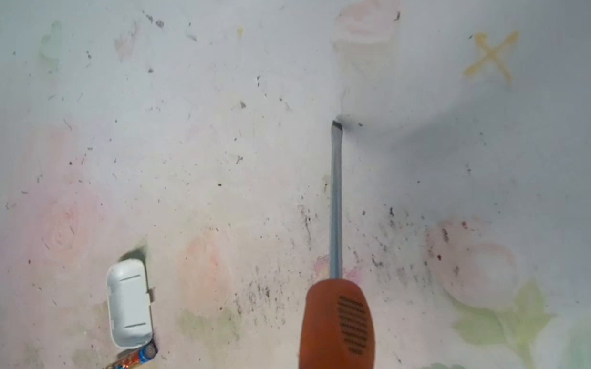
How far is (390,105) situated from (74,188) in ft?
0.869

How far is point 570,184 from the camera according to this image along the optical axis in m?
0.125

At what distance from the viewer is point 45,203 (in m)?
0.308

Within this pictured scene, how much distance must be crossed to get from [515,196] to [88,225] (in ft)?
0.977

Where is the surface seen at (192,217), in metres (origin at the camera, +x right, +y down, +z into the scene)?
(-0.067, 0.022, 0.223)

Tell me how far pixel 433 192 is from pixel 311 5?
0.410 ft

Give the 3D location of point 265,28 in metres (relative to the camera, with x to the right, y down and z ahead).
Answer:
(-0.017, -0.089, 0.214)

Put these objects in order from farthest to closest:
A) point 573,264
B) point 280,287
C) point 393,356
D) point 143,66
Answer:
1. point 143,66
2. point 280,287
3. point 393,356
4. point 573,264

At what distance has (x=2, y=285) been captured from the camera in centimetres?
32.7

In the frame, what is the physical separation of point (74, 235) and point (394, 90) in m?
0.272

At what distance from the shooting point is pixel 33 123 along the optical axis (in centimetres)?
33.1

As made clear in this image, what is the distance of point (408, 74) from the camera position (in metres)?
0.165

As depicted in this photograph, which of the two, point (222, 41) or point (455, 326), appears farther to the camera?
point (222, 41)

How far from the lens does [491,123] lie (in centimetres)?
14.3

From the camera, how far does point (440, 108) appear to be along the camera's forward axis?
15.5cm

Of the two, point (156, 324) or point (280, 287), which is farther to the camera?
point (156, 324)

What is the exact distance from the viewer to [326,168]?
180mm
